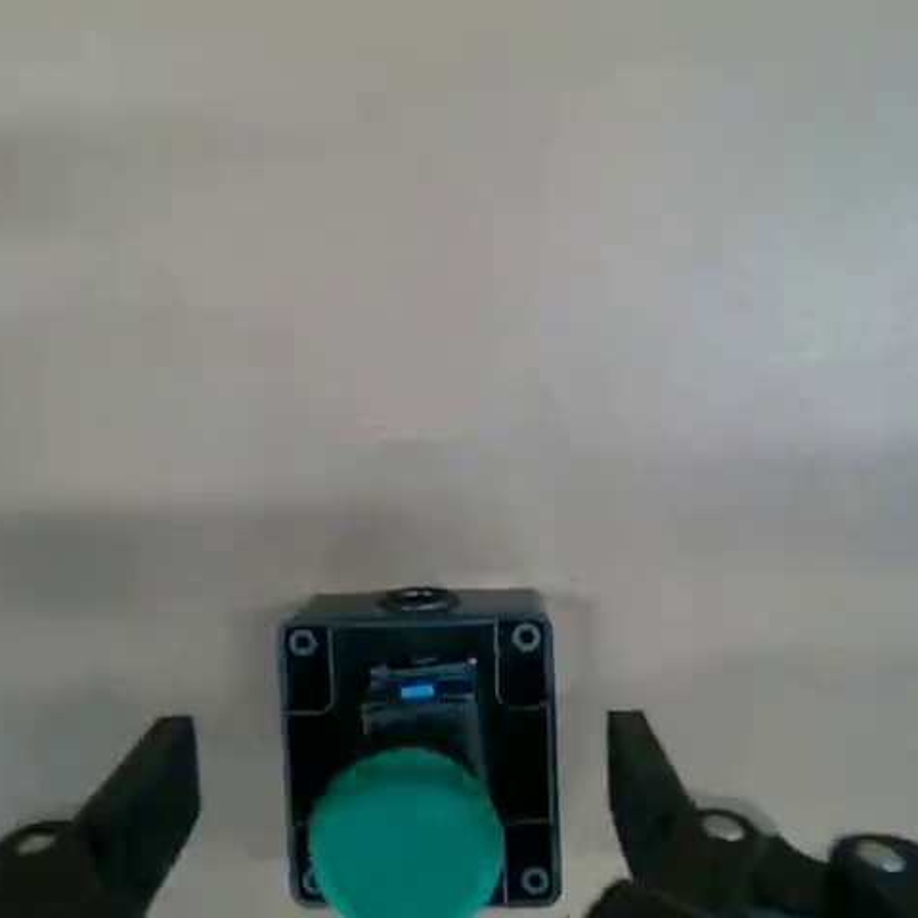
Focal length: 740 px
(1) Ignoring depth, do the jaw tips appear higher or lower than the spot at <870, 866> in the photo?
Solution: Higher
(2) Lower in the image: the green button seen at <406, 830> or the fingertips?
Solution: The green button seen at <406, 830>
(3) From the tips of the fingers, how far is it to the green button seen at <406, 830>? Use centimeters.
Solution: About 2.6 centimetres
